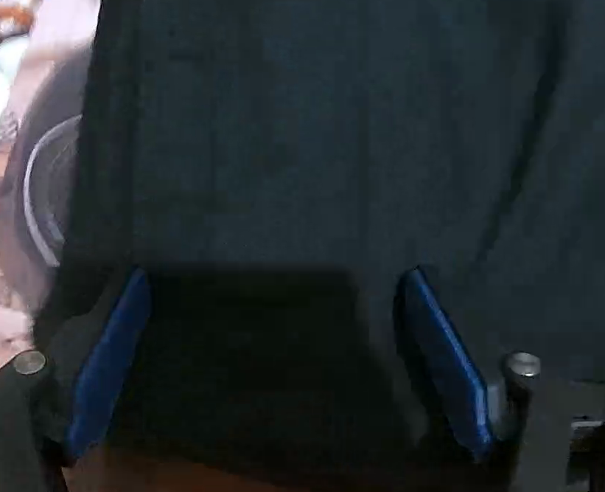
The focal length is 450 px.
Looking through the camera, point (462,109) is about 11.9 centimetres away.
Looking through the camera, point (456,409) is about 8.1 centimetres away.
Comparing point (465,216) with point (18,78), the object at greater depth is point (18,78).
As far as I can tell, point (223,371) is 10.9 centimetres from the camera.
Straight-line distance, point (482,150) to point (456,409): 7.1 centimetres.
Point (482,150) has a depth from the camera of 11.7 centimetres.
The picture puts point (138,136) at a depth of 11.2 centimetres.
